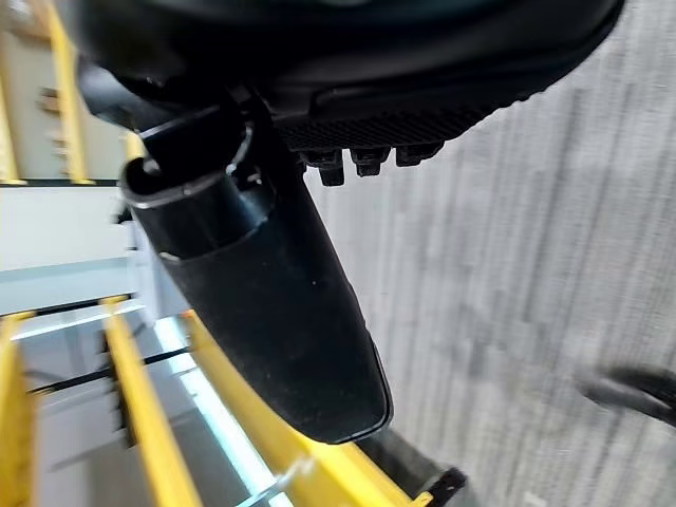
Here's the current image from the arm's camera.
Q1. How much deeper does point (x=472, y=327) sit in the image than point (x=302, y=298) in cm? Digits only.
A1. 65.4

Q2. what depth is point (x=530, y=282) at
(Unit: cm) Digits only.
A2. 60.9

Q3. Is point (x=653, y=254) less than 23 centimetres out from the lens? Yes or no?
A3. no

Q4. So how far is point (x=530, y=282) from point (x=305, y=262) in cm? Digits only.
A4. 66.2

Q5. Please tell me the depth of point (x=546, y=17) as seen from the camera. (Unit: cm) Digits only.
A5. 4.2

